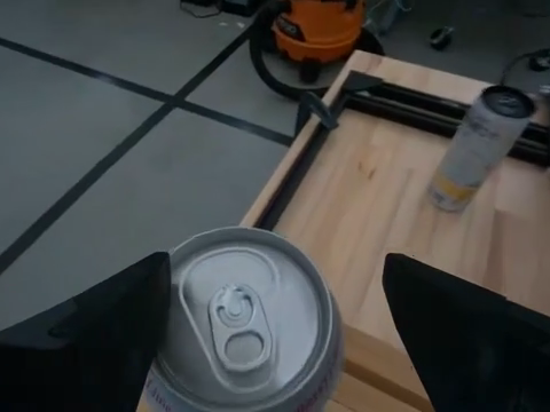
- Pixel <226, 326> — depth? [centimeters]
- 9.9 centimeters
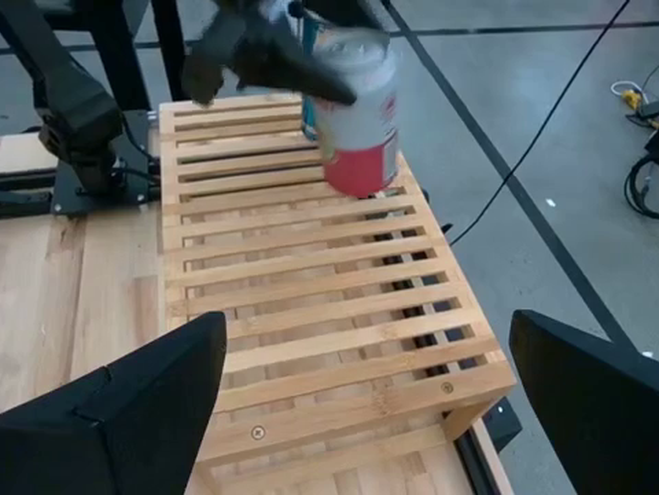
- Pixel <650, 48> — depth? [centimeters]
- 287.3 centimeters
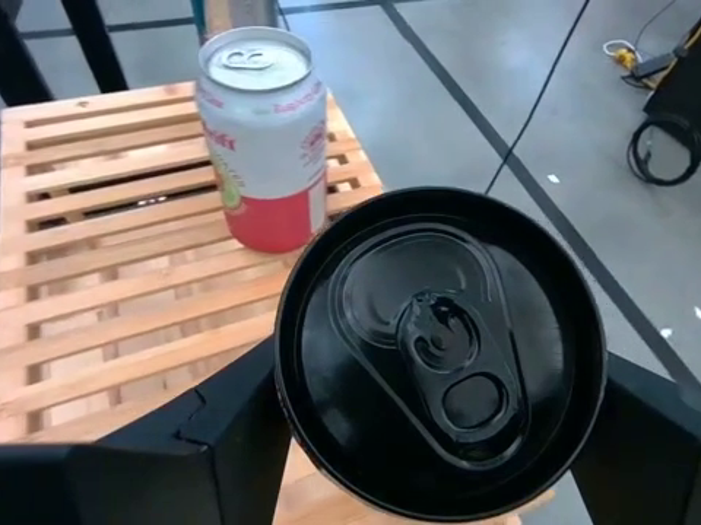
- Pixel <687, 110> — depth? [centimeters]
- 191.5 centimeters
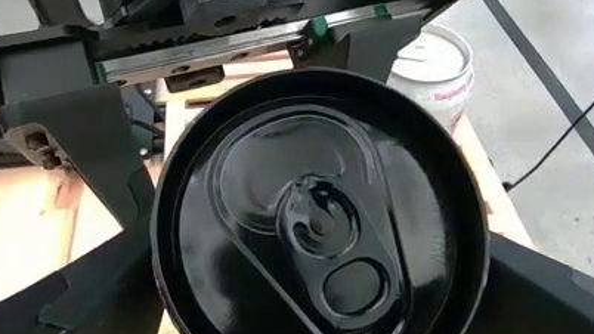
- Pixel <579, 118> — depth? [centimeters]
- 170.7 centimeters
